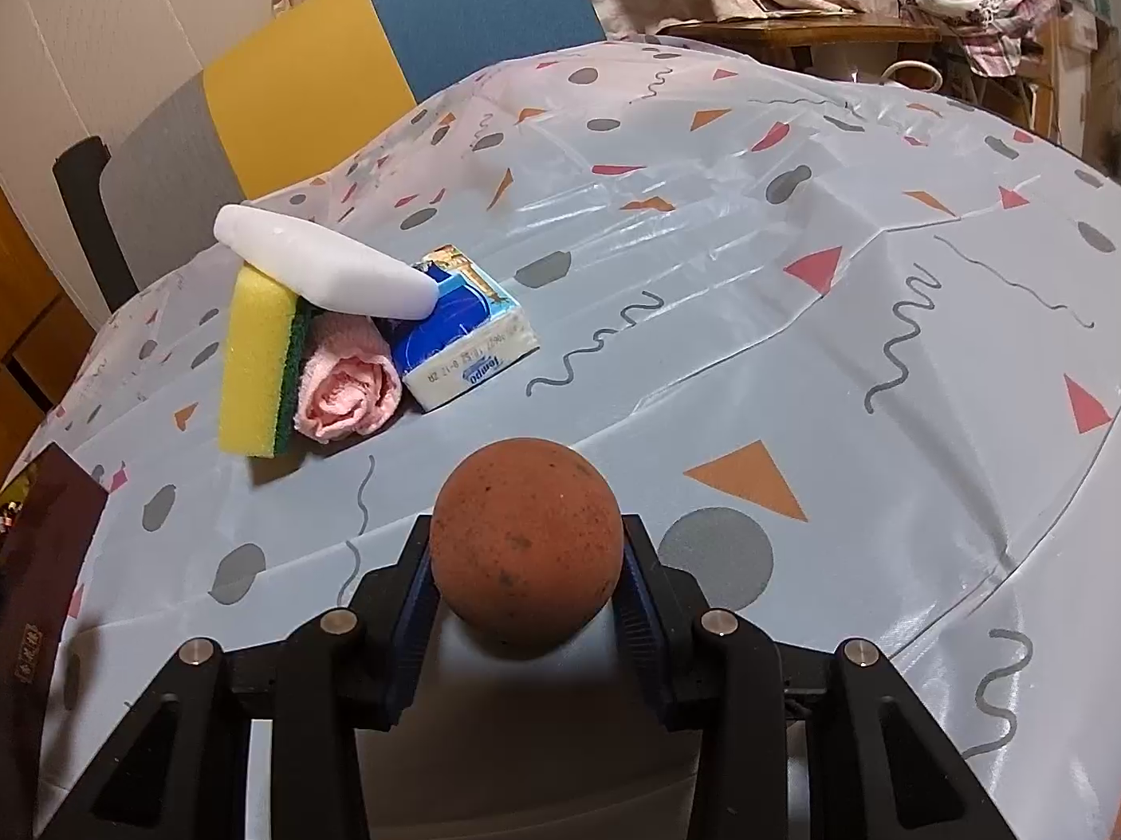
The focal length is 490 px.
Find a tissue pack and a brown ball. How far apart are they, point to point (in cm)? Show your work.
Tissue pack: at (472, 342), depth ≈ 18.0 cm
Brown ball: at (525, 549), depth ≈ 8.5 cm
Offset across the image ≈ 5.2 cm
Depth offset = 18.0 - 8.5 = 9.5 cm
Straight-line distance = √(offset across the image² + depth offset²) = √(5.2² + 9.5²) = 10.8 cm
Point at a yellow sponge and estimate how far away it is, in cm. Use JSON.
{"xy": [257, 374], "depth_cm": 16.3}
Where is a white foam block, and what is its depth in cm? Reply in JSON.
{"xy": [328, 270], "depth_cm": 14.3}
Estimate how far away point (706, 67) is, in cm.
36.1
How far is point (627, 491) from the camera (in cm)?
13.5
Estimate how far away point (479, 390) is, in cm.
18.8
